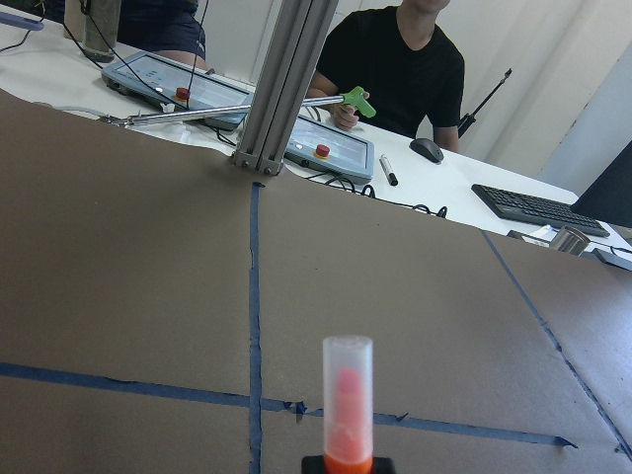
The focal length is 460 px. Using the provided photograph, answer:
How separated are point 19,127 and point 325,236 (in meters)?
0.388

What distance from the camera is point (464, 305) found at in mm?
580

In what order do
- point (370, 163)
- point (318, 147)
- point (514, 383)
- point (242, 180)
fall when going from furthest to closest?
point (370, 163)
point (318, 147)
point (242, 180)
point (514, 383)

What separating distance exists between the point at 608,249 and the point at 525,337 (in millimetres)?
887

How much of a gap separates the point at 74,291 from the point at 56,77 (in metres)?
0.701

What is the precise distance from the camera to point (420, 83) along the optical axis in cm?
152.1

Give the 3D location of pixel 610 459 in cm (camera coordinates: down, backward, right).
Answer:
(21.7, -45.0, 29.0)

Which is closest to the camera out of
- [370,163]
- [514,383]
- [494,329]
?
[514,383]

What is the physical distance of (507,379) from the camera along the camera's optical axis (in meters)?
0.493

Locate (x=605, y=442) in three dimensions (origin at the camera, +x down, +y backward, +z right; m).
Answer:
(0.208, -0.467, 0.296)

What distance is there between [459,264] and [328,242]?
21.1 centimetres

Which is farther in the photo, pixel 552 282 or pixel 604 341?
pixel 552 282

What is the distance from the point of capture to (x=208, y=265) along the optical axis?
1.534 feet

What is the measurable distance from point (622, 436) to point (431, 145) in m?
1.006

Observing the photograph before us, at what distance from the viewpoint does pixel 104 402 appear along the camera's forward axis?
0.316 m

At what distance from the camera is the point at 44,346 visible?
333 millimetres

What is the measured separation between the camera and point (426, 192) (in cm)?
113.7

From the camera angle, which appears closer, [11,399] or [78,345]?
[11,399]

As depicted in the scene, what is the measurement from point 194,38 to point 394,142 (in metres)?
0.656

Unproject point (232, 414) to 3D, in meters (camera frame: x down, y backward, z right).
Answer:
(0.130, -0.343, -0.063)

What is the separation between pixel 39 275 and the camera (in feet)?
1.255

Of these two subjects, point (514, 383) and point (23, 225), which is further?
point (514, 383)

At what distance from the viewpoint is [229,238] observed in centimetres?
51.7
